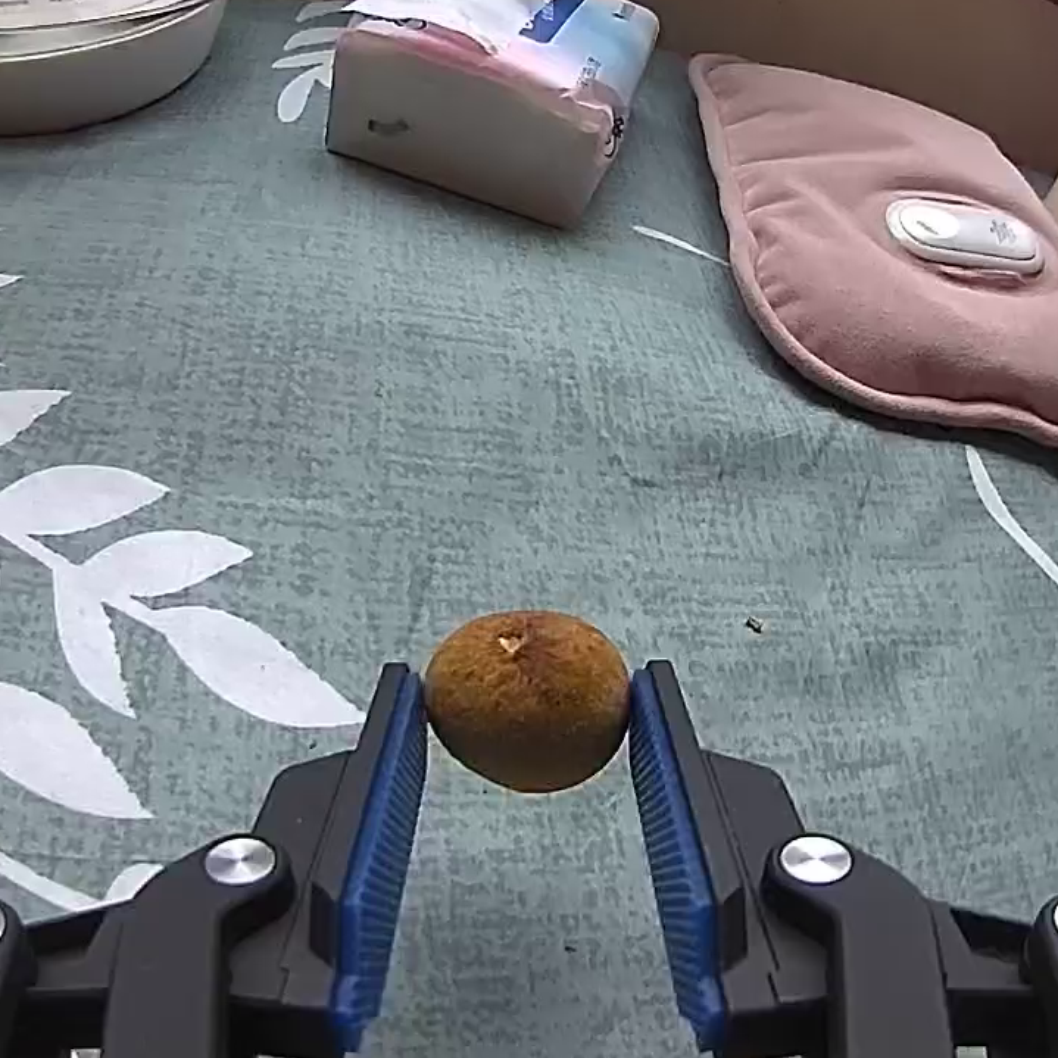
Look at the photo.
### If the robot picked up the tissue pack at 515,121 and set it down at the brown kiwi-like fruit at 523,684, would the object move farther from the camera or closer to the camera?
A: closer
B: farther
A

### Can you confirm whether the brown kiwi-like fruit at 523,684 is narrower than 0.44 inches?
A: Yes
B: No
B

### with the brown kiwi-like fruit at 523,684 as reference, is the tissue pack up or down in the image
A: down
B: up
B

